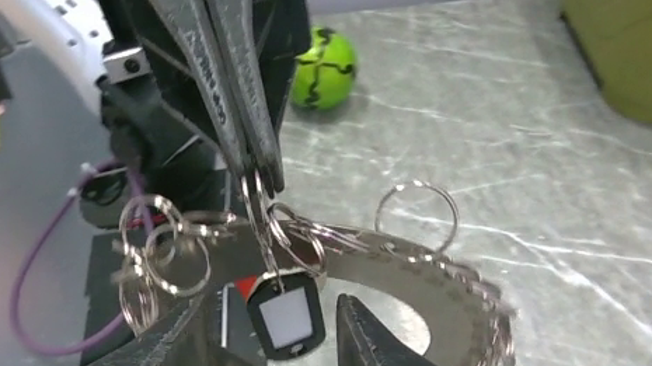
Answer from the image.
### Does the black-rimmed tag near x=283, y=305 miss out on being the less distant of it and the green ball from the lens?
No.

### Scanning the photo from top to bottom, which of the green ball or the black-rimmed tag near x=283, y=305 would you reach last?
The black-rimmed tag.

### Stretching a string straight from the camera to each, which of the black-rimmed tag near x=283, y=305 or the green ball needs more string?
The green ball.

